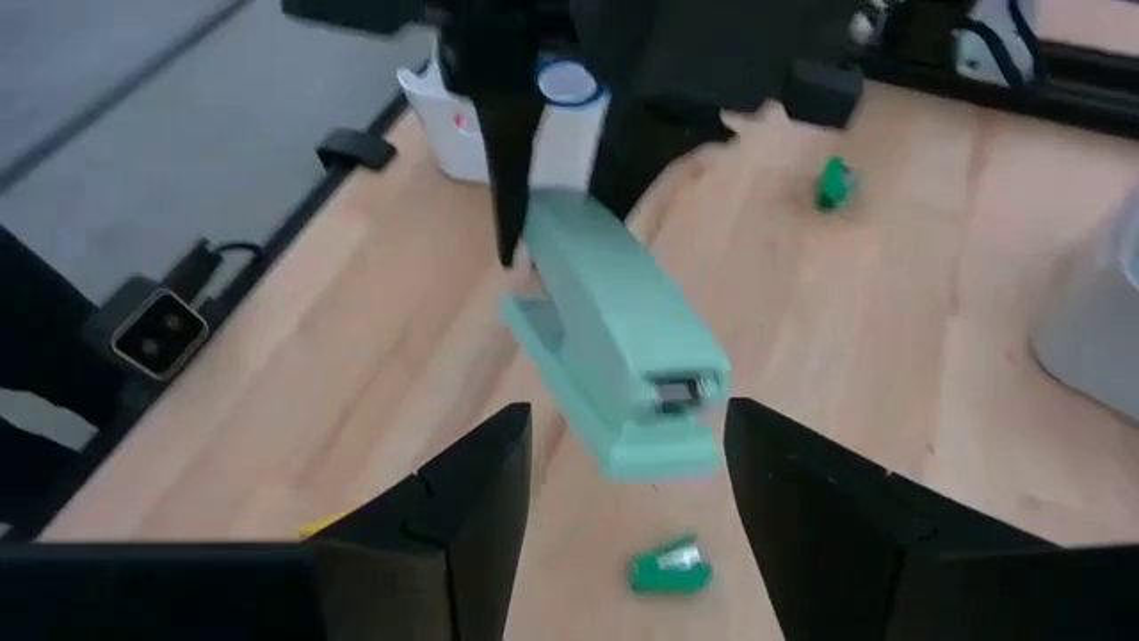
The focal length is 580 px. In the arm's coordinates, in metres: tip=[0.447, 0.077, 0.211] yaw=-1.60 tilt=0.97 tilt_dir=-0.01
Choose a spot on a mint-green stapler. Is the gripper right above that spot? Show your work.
Mint-green stapler: pixel (618, 344)
Where the gripper would land: (620, 489)
Gap right in the picture: about 0.000 m
Gap up in the picture: about 0.028 m
Picture right, in the arm's axes = (cos(yaw), sin(yaw)) = (cos(-1.60), sin(-1.60)) = (-0.029, -1.000)
Picture up, in the arm's axes = (-sin(yaw), cos(yaw)) = (1.000, -0.029)
Move = gap right * picture right + gap up * picture up = 0.000 * (-0.029, -1.000) + 0.028 * (1.000, -0.029) = (0.028, -0.001) m
Goal = tip + move = (0.447, 0.077) + (0.028, -0.001) = (0.475, 0.076) m
Length of the move = sqrt(0.028^2 + (-0.001)^2) = 0.028 m
Lined up (within 0.02 m)? 0.028 >= 0.02, so no
